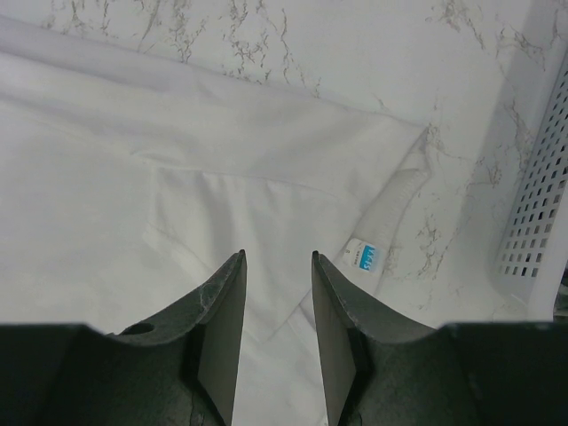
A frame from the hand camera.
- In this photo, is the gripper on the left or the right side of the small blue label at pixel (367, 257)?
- left
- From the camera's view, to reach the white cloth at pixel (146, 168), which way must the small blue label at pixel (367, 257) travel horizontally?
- left
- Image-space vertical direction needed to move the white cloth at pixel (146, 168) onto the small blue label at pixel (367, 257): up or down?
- down
